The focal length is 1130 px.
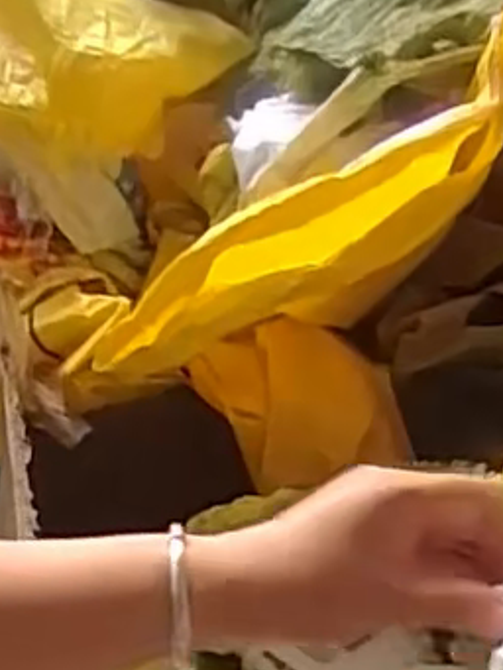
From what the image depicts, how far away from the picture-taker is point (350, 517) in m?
0.45

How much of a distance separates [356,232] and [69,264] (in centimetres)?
38.1

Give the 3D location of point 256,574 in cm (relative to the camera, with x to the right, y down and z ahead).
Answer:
(0.2, 9.5, 44.3)

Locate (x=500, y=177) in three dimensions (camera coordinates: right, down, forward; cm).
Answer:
(26.4, -16.6, 119.4)

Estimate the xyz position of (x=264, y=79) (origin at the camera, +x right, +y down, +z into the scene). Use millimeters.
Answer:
(15, -288, 1286)

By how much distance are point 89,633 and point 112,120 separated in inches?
33.82

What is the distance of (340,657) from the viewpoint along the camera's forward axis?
91.8 centimetres

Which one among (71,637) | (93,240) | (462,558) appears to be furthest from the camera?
(93,240)

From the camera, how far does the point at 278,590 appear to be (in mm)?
440

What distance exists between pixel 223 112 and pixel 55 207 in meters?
0.25

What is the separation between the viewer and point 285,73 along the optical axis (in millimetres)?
1253

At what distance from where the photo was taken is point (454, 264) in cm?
117.1

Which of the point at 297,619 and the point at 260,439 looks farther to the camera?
the point at 260,439

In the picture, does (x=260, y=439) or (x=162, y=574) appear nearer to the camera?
(x=162, y=574)

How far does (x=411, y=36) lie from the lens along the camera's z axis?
1.17m

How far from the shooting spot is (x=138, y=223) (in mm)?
1295

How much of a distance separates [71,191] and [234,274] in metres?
0.27

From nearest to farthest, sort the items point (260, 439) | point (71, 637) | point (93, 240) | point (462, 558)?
point (71, 637), point (462, 558), point (260, 439), point (93, 240)

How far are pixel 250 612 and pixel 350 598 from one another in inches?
1.60

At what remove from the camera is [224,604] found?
0.44 meters

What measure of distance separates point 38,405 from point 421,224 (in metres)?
0.40

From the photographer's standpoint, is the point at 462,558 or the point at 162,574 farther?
the point at 462,558

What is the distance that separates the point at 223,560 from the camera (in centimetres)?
44.8
